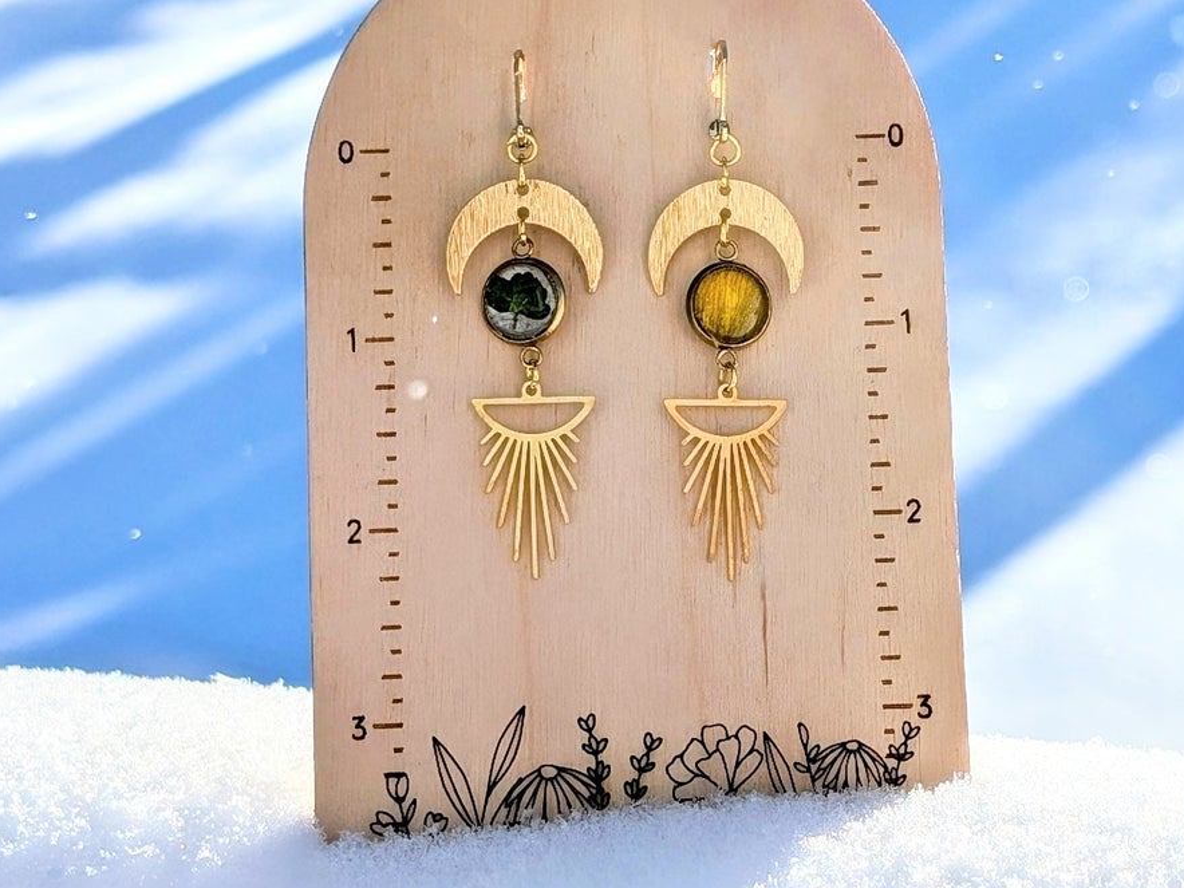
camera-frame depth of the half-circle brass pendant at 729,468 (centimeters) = 29.4
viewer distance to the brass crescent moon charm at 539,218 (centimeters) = 29.3
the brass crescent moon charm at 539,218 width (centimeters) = 1.8
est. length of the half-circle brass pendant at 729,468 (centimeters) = 2.4
